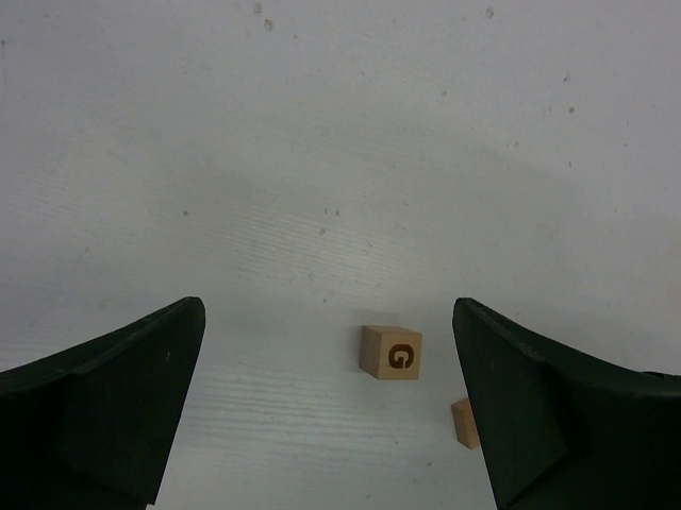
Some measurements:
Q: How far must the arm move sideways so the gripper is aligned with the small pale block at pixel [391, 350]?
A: About 3.6 cm to the right, I think.
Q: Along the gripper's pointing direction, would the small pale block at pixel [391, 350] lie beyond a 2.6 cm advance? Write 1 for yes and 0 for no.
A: 1
